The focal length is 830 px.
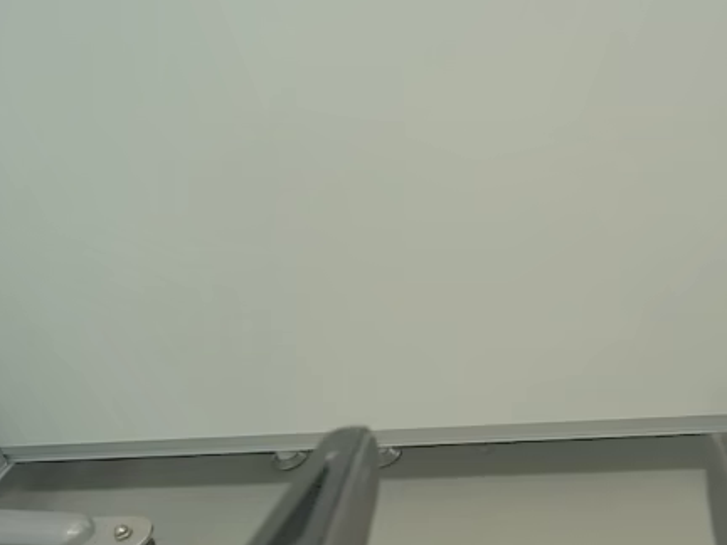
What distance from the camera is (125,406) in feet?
2.564

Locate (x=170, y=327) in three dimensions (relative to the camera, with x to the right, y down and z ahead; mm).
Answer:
(-157, 48, 722)

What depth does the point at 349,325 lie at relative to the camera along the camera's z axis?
67.7cm

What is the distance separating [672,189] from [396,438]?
1.069 ft

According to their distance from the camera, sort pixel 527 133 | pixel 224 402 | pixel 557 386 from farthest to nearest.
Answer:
pixel 224 402 → pixel 557 386 → pixel 527 133

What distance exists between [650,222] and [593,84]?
4.18 inches

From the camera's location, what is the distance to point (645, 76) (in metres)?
0.524

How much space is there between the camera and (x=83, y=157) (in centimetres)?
66.1

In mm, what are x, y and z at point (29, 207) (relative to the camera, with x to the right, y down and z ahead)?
(-253, -47, 697)

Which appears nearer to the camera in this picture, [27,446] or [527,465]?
[527,465]

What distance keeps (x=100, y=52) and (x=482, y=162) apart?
10.60 inches

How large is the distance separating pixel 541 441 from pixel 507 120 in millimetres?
335

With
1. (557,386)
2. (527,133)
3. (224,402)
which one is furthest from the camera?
(224,402)

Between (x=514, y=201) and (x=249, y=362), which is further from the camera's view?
(x=249, y=362)

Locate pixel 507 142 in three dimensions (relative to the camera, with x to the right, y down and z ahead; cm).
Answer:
(9.9, -8.9, 56.9)

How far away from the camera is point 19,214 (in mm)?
703

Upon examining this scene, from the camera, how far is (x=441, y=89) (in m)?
0.565

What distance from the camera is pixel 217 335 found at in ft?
2.348

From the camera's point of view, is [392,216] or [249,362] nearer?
[392,216]

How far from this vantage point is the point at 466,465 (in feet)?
2.480

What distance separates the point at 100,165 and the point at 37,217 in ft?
0.259

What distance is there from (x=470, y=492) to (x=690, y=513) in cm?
19.6

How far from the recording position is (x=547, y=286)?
61.4 cm
